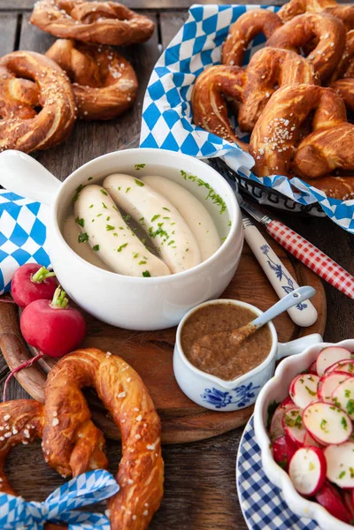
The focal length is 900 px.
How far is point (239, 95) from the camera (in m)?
0.954
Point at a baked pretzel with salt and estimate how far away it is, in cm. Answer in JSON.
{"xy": [245, 90], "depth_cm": 94.4}
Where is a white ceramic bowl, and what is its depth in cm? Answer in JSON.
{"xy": [239, 385], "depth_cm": 69.1}
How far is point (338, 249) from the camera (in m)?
0.882
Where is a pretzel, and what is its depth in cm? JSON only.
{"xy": [289, 124], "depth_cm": 88.2}
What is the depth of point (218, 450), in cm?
71.7
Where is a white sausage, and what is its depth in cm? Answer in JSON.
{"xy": [156, 221], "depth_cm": 77.4}
